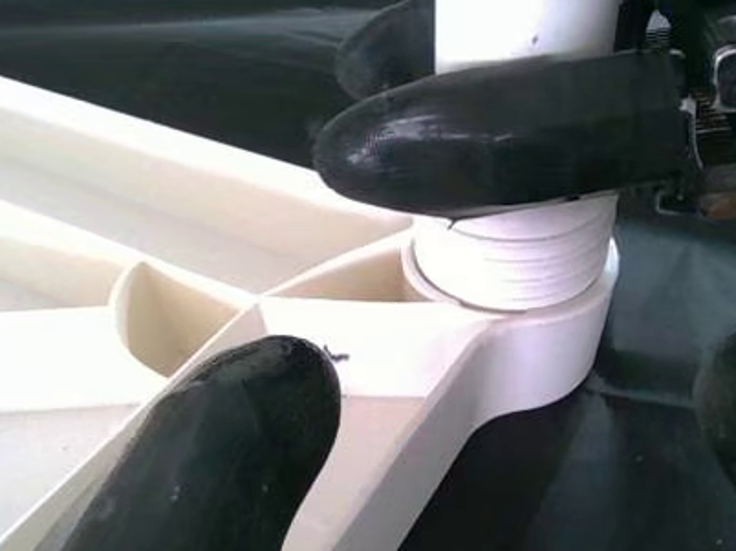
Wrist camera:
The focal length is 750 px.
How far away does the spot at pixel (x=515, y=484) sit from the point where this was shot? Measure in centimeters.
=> 19.2
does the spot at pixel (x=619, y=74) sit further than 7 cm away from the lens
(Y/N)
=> Y.
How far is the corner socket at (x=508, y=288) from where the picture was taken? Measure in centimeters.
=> 17.2
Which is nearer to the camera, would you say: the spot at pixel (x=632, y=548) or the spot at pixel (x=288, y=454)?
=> spot at pixel (x=288, y=454)
